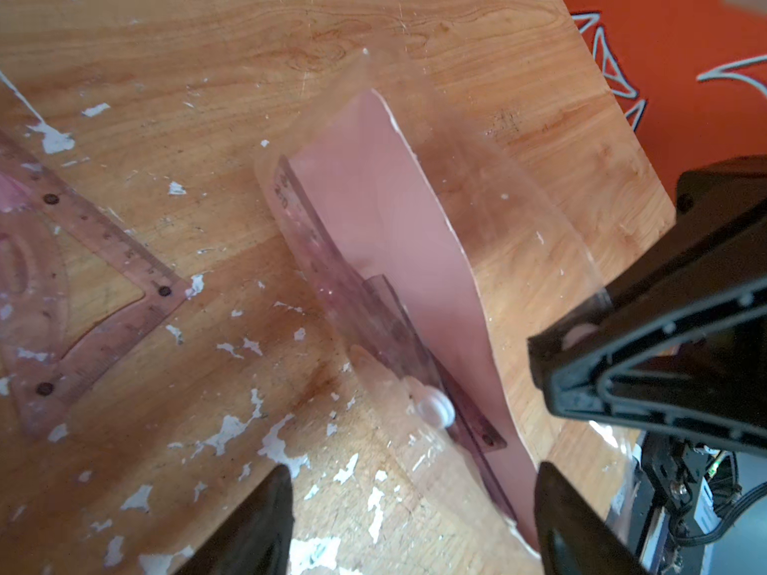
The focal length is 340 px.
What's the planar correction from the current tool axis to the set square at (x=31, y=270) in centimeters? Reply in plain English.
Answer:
Move 14.2 cm to the left and 3.8 cm up.
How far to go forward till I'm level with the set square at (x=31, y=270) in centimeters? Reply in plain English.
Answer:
About 5.2 cm, forward only.
